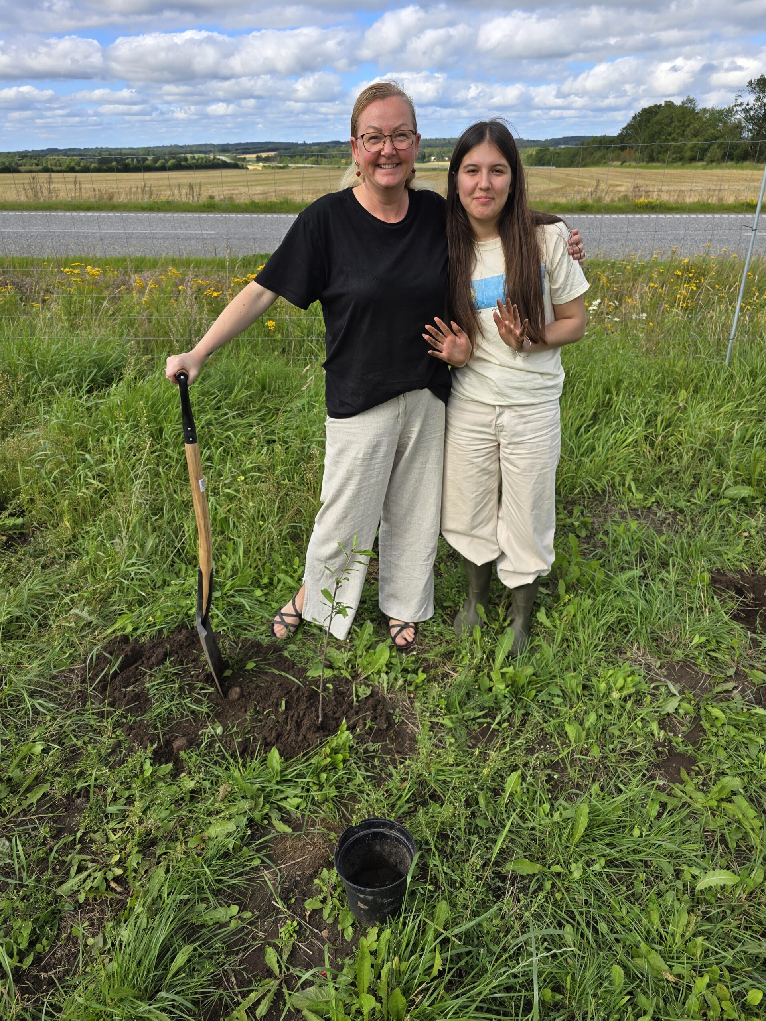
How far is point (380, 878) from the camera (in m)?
1.953
